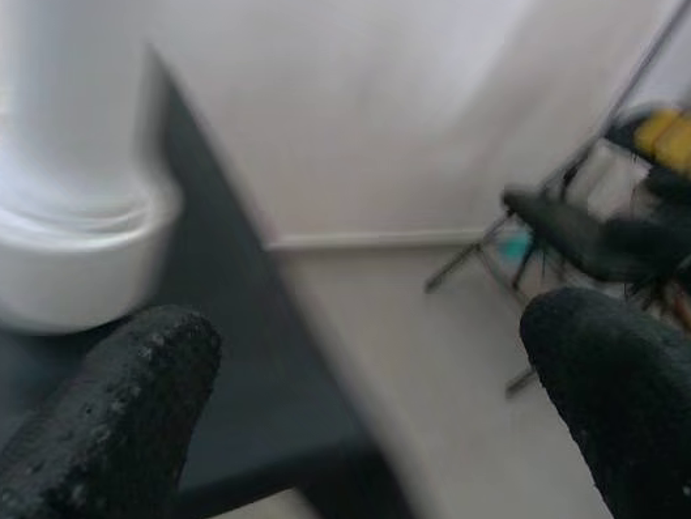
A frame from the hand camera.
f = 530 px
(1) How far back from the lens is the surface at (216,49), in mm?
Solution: 851 mm.
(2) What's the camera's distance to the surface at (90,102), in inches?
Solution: 8.0 in.
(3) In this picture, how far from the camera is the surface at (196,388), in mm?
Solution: 88 mm.
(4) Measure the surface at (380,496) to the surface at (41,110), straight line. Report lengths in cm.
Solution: 20.0 cm.
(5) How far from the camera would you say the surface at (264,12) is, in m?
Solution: 0.846 m.
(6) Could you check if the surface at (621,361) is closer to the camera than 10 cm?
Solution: Yes.
